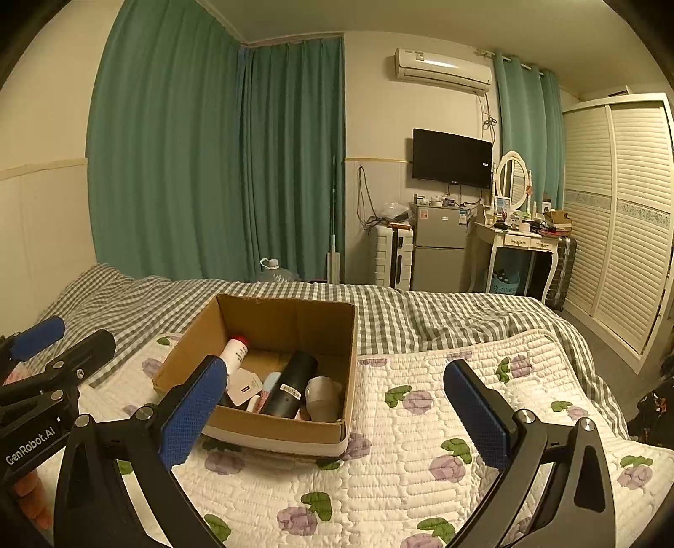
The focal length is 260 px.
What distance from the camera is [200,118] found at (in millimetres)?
1313

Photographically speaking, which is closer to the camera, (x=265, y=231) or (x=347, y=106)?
(x=347, y=106)

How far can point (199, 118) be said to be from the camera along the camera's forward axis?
51.47 inches

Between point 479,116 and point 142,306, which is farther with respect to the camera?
point 479,116

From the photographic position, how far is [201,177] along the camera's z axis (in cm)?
147.4

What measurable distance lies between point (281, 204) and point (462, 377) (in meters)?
2.308

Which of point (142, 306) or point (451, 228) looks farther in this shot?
point (451, 228)

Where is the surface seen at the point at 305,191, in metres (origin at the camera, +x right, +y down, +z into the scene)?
(-0.269, -0.789, 2.127)

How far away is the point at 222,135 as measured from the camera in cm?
165.4

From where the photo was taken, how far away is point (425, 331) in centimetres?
46.0

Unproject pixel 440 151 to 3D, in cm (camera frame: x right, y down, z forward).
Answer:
(85.3, -107.9, 181.6)

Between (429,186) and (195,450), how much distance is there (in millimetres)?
2229

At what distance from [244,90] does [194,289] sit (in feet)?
7.187

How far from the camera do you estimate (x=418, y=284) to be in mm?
1891

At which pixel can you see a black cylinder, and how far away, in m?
(293, 386), 0.318 m

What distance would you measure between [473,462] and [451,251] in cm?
178.3

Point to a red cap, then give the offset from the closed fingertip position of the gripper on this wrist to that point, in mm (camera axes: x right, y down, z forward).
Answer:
(241,339), offset (-155, 54, 264)

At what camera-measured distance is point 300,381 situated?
1.080 ft

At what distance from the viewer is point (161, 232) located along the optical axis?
1.169 meters
